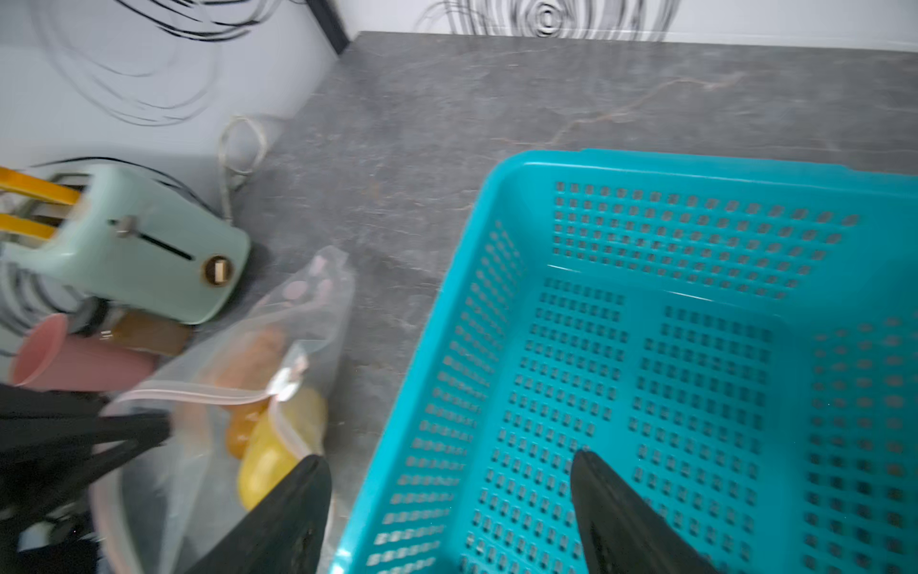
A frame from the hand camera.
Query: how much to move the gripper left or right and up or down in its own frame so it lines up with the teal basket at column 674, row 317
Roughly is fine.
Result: Shift 181 mm right and 51 mm down.
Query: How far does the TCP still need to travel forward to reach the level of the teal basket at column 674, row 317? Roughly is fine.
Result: Around 162 mm to go.
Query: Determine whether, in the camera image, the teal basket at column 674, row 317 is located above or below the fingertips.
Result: In the camera image, the teal basket at column 674, row 317 is above the fingertips.
